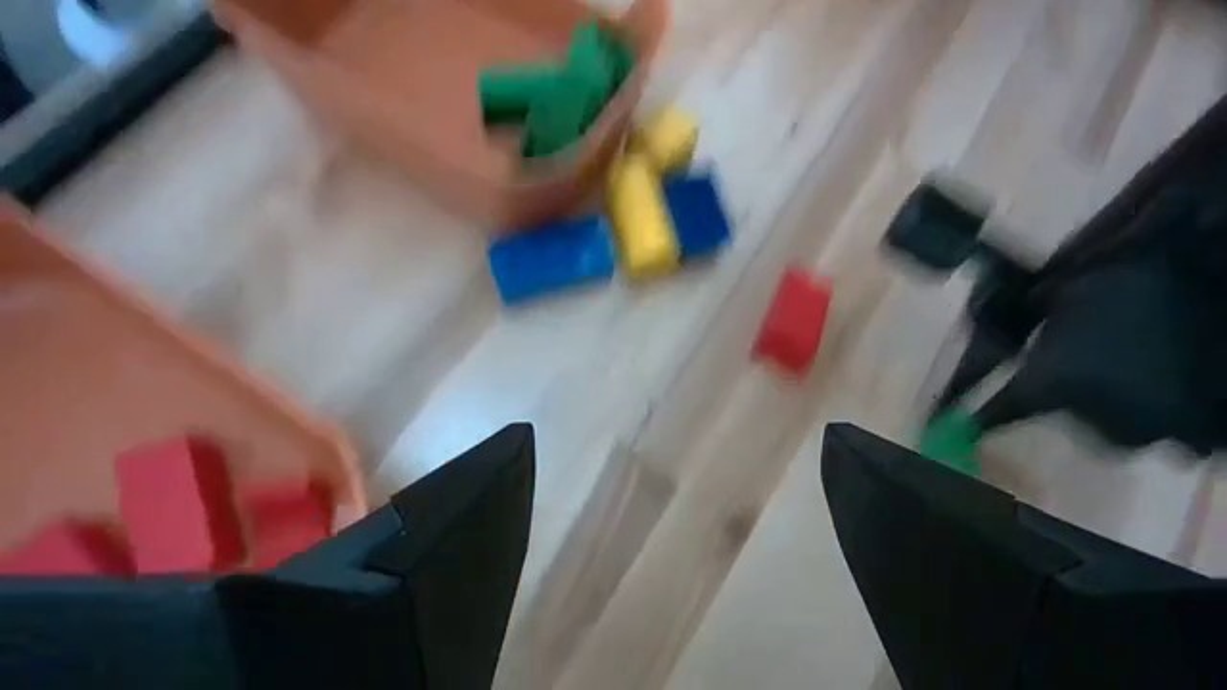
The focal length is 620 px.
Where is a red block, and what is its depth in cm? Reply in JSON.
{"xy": [790, 334], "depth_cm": 32.9}
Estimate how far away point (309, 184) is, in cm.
34.6
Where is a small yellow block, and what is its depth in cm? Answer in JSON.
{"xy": [641, 217], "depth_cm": 33.4}
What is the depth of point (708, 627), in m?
0.302
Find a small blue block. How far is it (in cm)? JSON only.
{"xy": [556, 257], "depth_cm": 32.9}
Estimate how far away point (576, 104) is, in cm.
31.5
